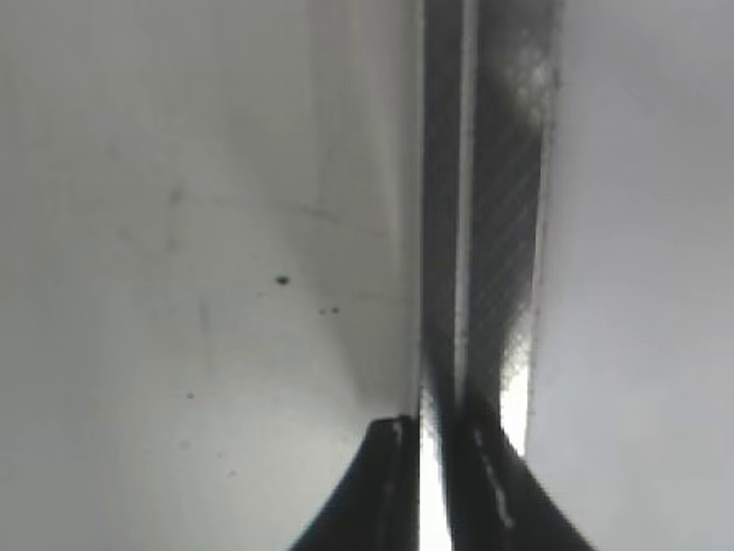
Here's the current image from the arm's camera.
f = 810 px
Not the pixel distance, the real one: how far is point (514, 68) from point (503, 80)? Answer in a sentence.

Point (514, 68) and point (503, 80) sit about 0.2 centimetres from each other.

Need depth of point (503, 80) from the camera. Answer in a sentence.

The depth at point (503, 80) is 10.1 centimetres.

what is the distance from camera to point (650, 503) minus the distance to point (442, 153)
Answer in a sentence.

Seen from the camera, point (650, 503) lies further off than point (442, 153) by about 2.3 centimetres.

